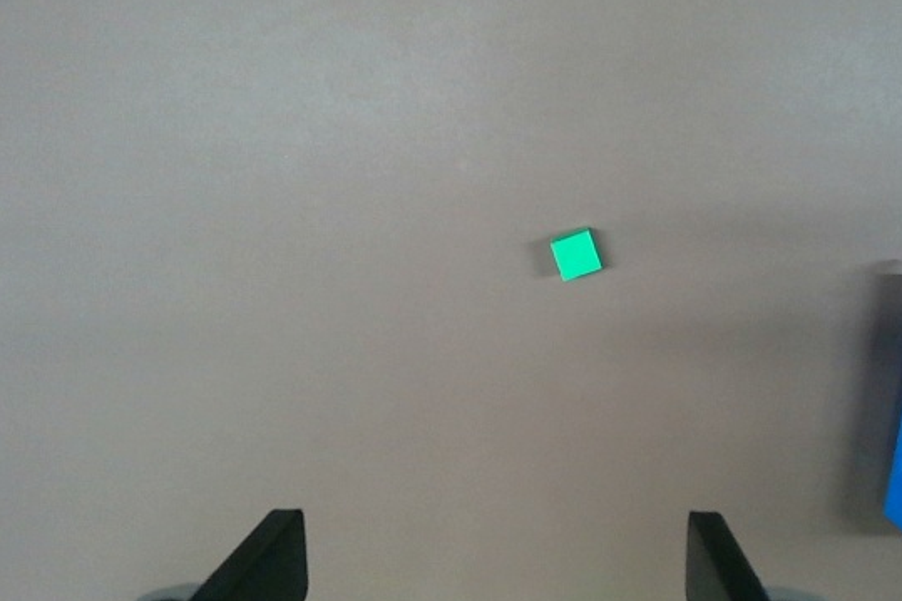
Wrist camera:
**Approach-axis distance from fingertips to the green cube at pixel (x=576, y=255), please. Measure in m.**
0.419

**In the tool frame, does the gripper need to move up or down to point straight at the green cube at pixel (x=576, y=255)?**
up

